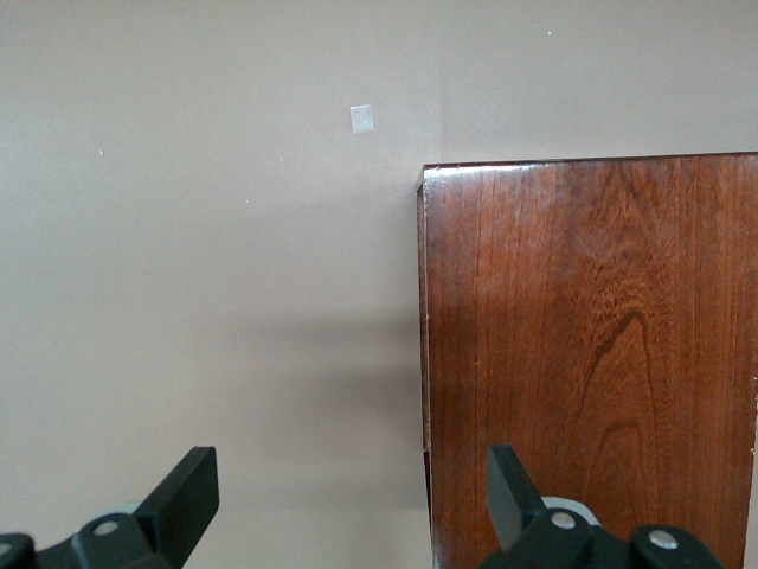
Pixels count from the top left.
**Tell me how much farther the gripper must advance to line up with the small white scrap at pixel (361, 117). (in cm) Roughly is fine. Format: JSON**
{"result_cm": 39}

